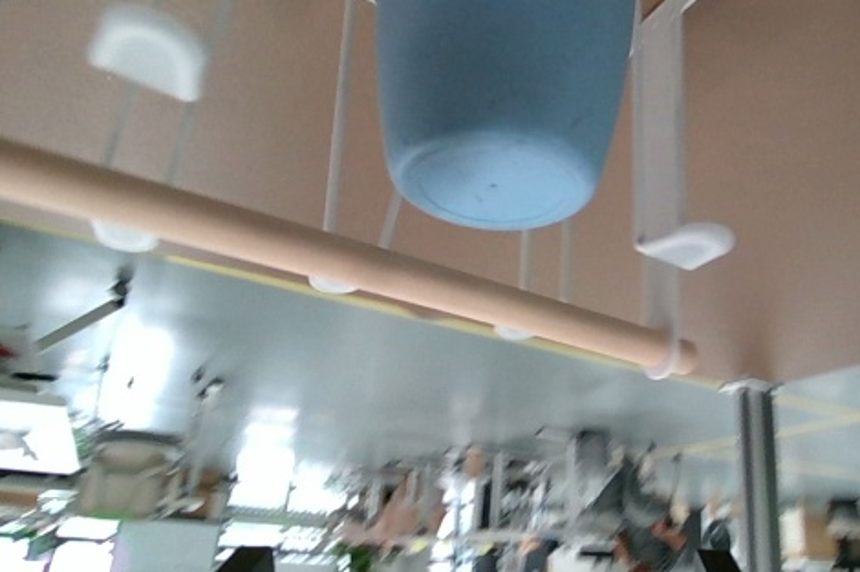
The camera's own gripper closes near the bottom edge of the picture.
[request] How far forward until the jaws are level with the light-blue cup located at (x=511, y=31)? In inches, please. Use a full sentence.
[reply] Depth-wise, along the approach, the light-blue cup located at (x=511, y=31) lies in front of the fingers by 1.0 in.
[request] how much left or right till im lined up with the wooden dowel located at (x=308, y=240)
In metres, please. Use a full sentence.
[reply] Centering the tool tip on the wooden dowel located at (x=308, y=240) calls for a sideways translation of 0.052 m to the left.
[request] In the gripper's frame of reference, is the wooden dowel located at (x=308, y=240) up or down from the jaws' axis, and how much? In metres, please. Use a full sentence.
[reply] The up/down offset of the wooden dowel located at (x=308, y=240) from the tool axis, in the gripper frame, is 0.074 m up.
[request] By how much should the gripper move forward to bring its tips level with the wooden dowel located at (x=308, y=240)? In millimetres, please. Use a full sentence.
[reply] Only counting the approach direction, the wooden dowel located at (x=308, y=240) is forward of the fingertip plane by 38 mm.
